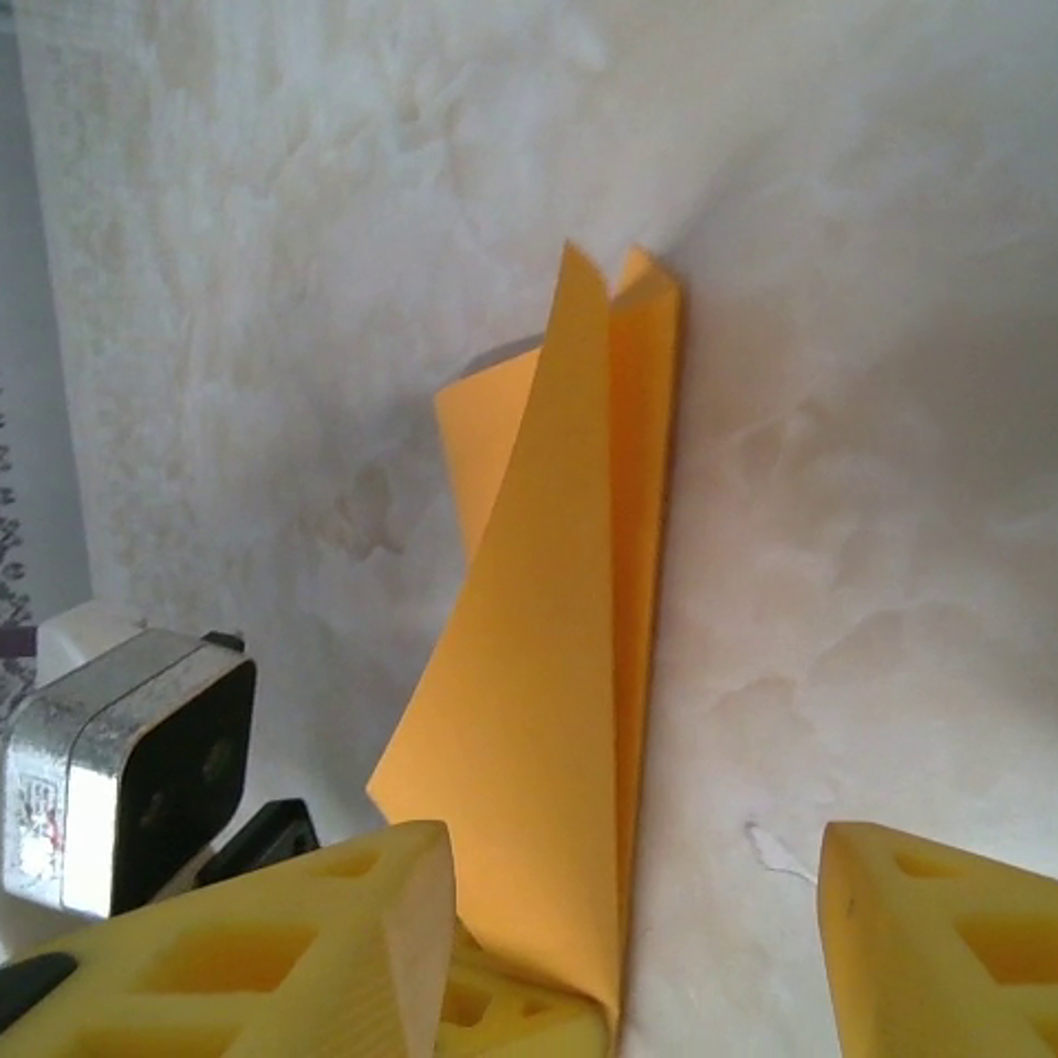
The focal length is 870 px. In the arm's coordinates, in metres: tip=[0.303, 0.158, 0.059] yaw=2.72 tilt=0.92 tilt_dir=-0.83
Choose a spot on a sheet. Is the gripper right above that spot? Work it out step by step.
Sheet: pixel (556, 640)
Going straight down, the gripper lands at: (900, 754)
Error right in the image ≈ -0.052 m
Error up in the image ≈ 0.011 m
Image right, in the arm's axes = (cos(yaw), sin(yaw)) = (cos(2.72), sin(2.72)) = (-0.912, 0.409)
Image up, in the arm's axes = (-sin(yaw), cos(yaw)) = (-0.409, -0.912)
Move = error right × image right + error up × image up = -0.052 × (-0.912, 0.409) + 0.011 × (-0.409, -0.912) = (0.043, -0.031) m
Goal = tip + move = (0.303, 0.158) + (0.043, -0.031) = (0.346, 0.127) m
Distance to move = √(0.043² + (-0.031)²) = 0.053 m
Lined up (within 0.02 m)? 0.053 ≥ 0.02, so no
